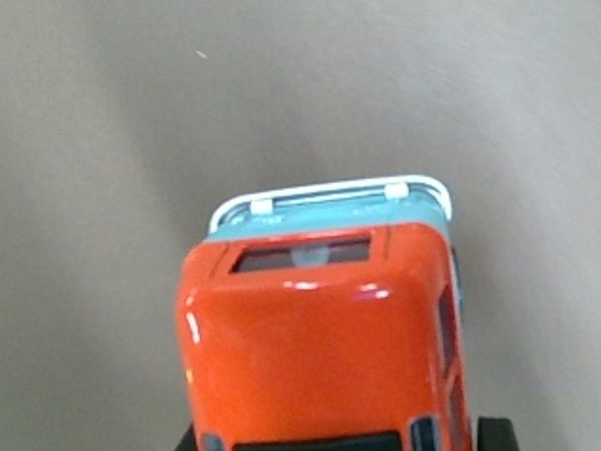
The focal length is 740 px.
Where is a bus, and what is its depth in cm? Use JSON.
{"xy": [320, 295], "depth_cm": 11.9}
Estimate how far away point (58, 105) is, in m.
0.259
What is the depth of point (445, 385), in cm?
12.6
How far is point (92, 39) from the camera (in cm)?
25.7
